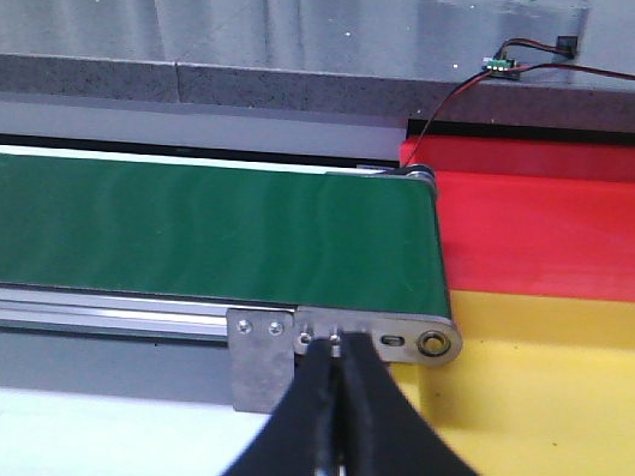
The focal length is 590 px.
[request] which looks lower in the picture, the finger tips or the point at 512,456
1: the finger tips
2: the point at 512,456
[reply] 2
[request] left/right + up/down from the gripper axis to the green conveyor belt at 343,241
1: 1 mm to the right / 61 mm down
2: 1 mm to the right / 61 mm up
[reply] 1
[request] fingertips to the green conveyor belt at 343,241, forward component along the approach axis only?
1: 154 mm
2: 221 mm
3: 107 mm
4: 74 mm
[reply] 2
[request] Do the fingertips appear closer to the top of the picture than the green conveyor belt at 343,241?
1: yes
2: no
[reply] 2
